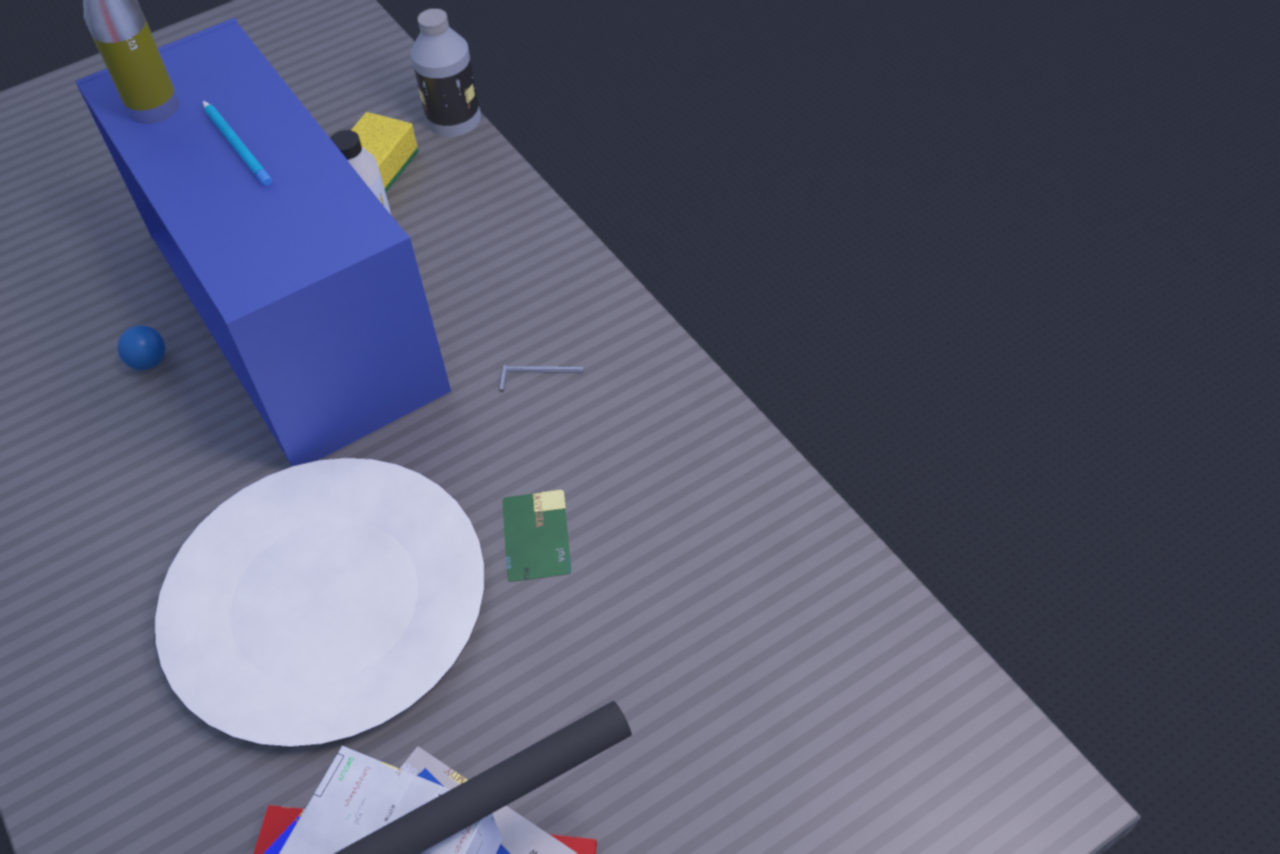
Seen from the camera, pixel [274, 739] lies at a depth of 978 mm.
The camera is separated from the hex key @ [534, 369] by 1205 mm.
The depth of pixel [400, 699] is 994 mm.
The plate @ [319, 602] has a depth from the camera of 1064 mm.
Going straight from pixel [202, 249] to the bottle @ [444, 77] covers 414 mm.
